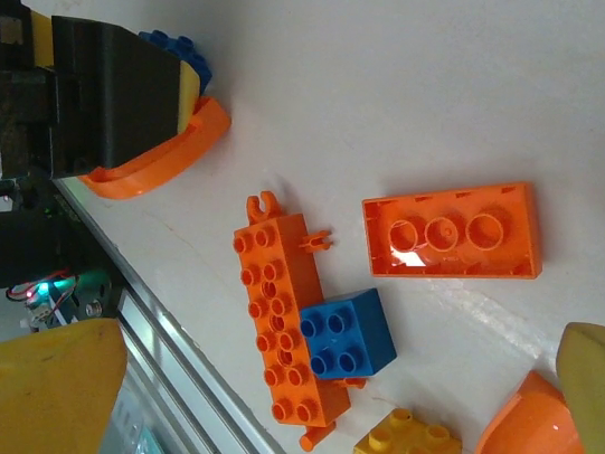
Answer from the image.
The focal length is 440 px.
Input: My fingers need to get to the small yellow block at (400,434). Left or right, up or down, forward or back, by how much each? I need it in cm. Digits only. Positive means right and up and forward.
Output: +2.4, -9.4, +4.2
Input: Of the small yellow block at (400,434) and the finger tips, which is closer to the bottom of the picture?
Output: The small yellow block at (400,434)
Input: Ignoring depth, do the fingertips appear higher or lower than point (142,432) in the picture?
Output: Higher
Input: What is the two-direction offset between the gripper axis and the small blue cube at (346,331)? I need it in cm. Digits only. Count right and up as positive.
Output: +0.2, -6.3
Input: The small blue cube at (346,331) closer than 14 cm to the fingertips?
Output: Yep
